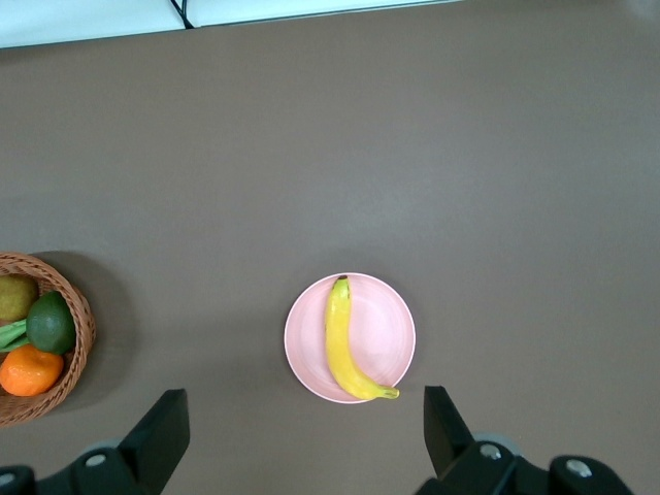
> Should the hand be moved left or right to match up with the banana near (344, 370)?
right
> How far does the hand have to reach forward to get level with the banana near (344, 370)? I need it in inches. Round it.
16
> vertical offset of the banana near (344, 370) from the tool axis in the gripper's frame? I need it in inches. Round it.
7 down
